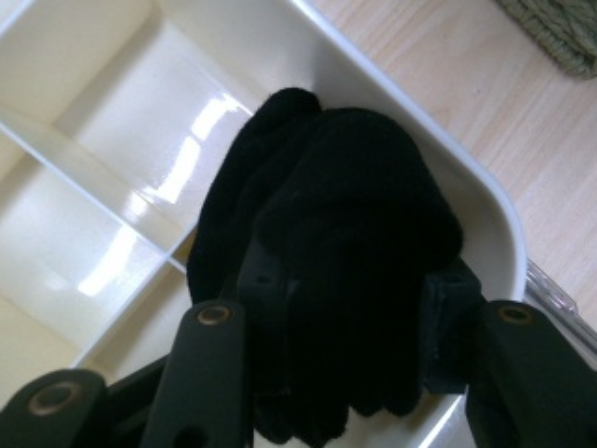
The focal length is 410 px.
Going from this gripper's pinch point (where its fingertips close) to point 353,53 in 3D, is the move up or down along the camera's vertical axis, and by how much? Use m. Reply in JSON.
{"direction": "up", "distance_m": 0.041}

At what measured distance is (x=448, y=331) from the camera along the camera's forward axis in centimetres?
7.3

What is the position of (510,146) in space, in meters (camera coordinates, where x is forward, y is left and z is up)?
(0.166, -0.088, 0.032)

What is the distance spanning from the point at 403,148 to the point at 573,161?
14.1cm

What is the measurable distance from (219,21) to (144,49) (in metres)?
0.044

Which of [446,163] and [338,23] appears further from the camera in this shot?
[338,23]

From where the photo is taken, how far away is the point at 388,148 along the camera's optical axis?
72 mm

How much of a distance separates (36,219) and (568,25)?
20.7cm

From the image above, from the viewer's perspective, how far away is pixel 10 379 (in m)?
0.115

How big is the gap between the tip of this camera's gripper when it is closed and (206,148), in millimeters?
67

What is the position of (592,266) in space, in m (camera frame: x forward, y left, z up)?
(0.175, -0.130, -0.019)

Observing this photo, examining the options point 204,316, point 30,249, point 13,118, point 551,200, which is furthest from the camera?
point 551,200

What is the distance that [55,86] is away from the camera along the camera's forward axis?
0.417ft

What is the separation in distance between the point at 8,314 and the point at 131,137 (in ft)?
0.240

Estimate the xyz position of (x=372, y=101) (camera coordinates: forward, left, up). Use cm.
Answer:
(7.3, -1.3, 2.2)

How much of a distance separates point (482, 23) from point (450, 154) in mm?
115

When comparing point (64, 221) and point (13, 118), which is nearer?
point (13, 118)

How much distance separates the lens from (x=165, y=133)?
0.481 feet

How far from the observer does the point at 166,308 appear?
150mm

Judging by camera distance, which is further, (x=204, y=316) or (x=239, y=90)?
(x=239, y=90)

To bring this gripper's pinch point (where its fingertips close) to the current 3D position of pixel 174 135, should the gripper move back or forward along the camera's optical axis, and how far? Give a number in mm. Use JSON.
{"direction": "forward", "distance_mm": 34}

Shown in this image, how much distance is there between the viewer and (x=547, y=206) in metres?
0.170

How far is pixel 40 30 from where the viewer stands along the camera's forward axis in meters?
0.104

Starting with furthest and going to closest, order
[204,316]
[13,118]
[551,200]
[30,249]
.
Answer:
[551,200] > [30,249] > [13,118] > [204,316]

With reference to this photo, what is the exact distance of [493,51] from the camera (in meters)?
0.163

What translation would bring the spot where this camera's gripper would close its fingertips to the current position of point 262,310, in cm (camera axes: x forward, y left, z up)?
(-4.1, 1.8, -0.8)

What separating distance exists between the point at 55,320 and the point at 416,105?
0.141m
